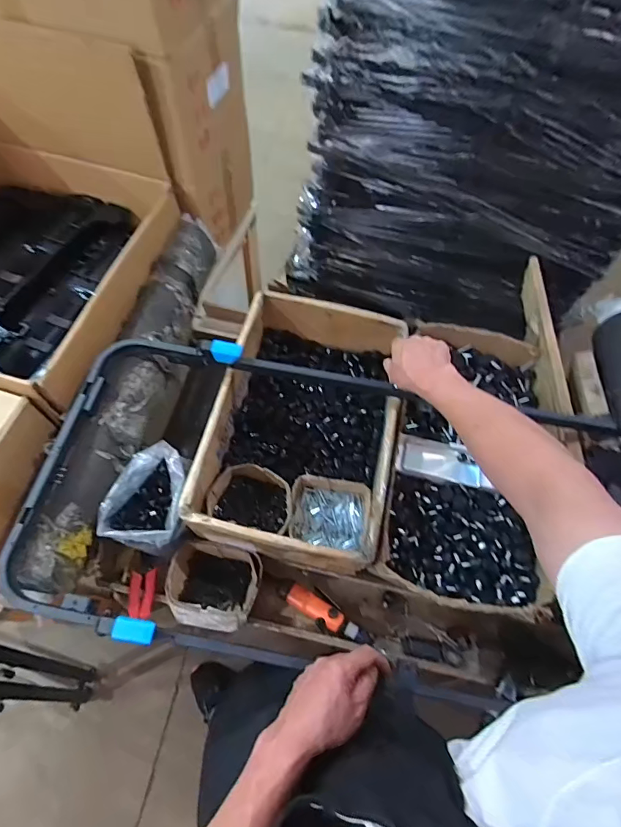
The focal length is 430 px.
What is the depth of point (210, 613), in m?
0.77
